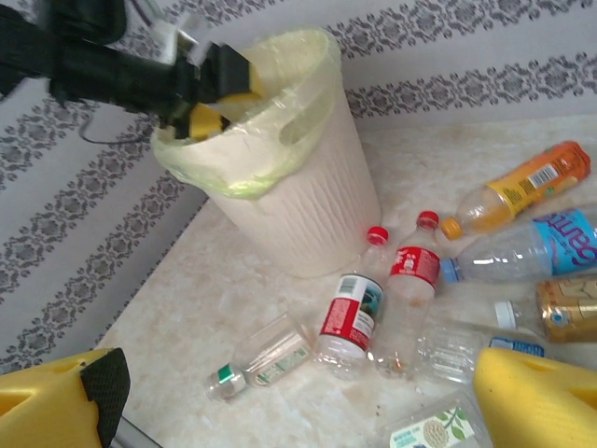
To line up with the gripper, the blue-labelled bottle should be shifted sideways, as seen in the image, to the left.
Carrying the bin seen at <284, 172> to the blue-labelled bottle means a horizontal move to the right in the frame.
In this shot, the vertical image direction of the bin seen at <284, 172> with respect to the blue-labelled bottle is up.
